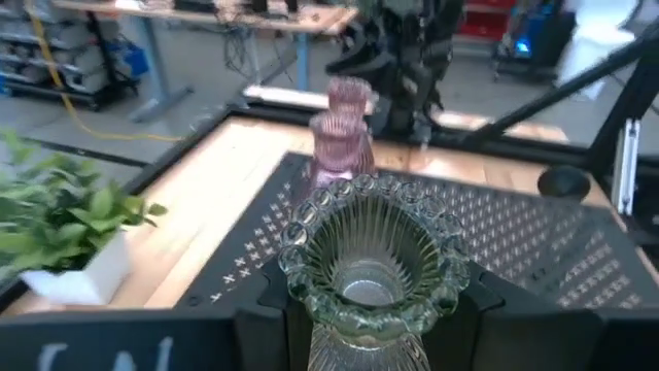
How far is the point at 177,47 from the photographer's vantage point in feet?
12.34

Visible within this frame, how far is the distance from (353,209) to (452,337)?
0.04 metres

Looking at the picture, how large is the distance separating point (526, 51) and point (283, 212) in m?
3.85

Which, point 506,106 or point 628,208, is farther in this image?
point 506,106

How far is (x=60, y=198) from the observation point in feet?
0.98

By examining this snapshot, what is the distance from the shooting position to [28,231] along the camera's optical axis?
263mm

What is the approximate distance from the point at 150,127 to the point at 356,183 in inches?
107.38

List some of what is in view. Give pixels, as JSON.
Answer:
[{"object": "olive-green glass cup", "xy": [371, 259]}]

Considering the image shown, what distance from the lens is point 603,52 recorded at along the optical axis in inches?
109.49

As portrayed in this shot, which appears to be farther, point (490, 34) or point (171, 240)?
point (490, 34)

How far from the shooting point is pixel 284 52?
320.6 cm

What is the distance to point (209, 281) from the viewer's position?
0.746 feet

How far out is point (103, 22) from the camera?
2.51 metres

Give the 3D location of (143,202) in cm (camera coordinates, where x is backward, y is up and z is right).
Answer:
(-37.0, -1.5, -21.1)

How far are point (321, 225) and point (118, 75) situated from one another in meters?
3.31

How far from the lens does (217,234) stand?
0.45 m

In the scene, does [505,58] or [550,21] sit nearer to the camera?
[550,21]

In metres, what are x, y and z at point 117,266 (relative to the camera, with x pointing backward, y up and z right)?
(-0.364, -0.086, -0.236)
